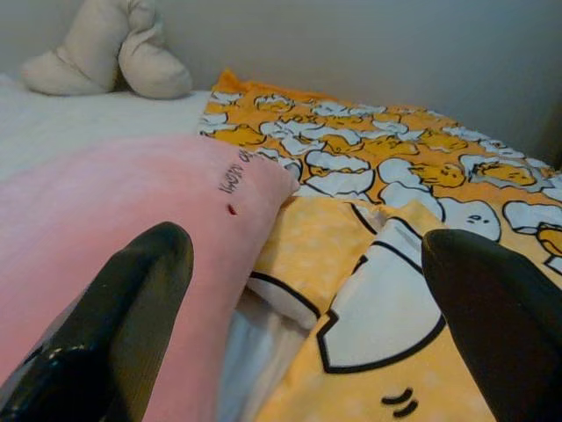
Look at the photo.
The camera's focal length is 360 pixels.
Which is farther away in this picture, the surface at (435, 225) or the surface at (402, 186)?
surface at (402, 186)
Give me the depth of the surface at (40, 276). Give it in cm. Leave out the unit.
19.8
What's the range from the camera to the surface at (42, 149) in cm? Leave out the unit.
64.3
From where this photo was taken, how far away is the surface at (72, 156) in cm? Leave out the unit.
31.5
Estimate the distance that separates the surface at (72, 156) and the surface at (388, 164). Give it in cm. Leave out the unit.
54.7
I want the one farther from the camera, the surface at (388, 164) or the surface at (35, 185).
surface at (388, 164)
